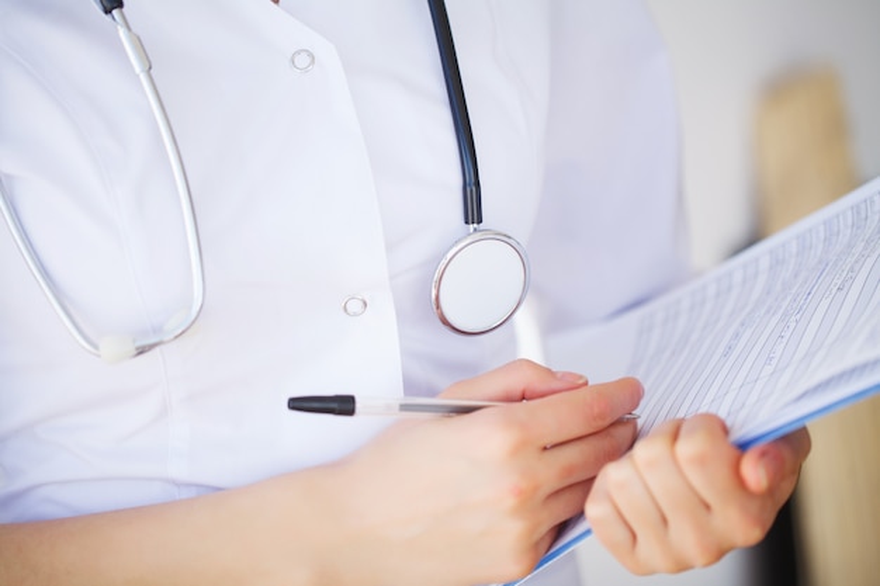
Q: Which is nearer to us in this shot, the black pen @ (x=394, y=406) or the stethoscope chest piece?
A: The black pen.
Q: Camera distance of the point at (x=636, y=273)? In meters, please.
A: 0.697 m.
Q: What's the range from the camera to the point at (x=321, y=339)? In meters, please.
A: 0.545 m.
